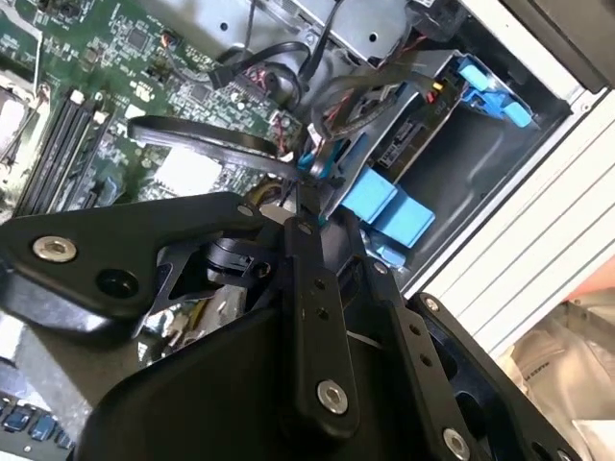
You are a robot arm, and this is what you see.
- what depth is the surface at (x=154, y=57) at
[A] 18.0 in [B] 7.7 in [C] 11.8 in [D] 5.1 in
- C
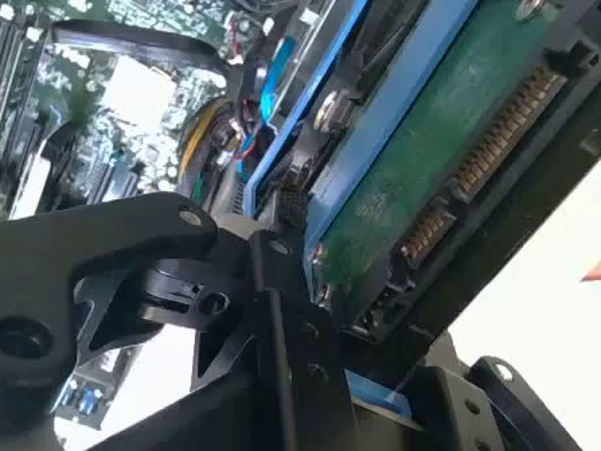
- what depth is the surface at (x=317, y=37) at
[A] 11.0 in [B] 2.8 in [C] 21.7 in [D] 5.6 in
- A
